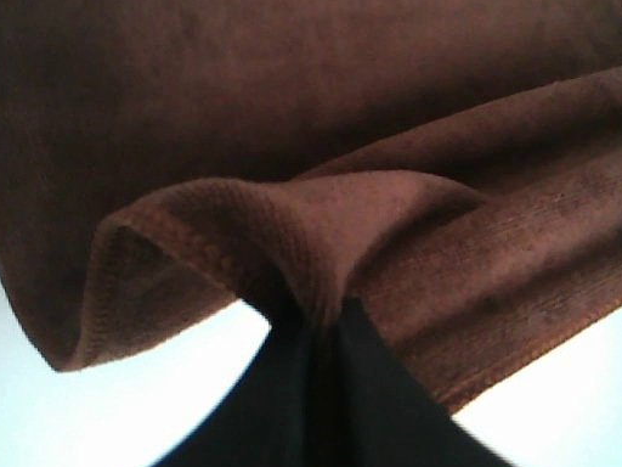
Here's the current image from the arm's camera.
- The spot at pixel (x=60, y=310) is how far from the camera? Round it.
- Looks like 7in.
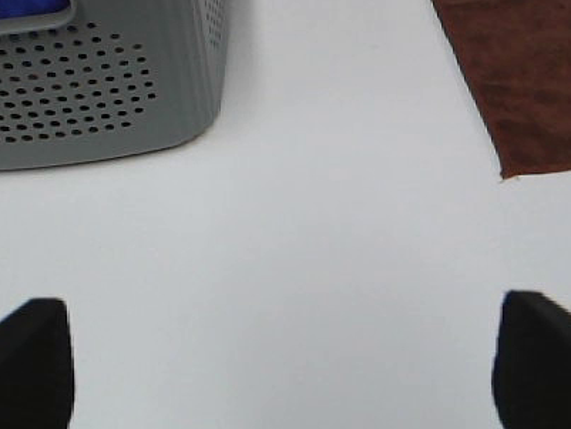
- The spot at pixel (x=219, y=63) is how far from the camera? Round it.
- Looks like 19in.
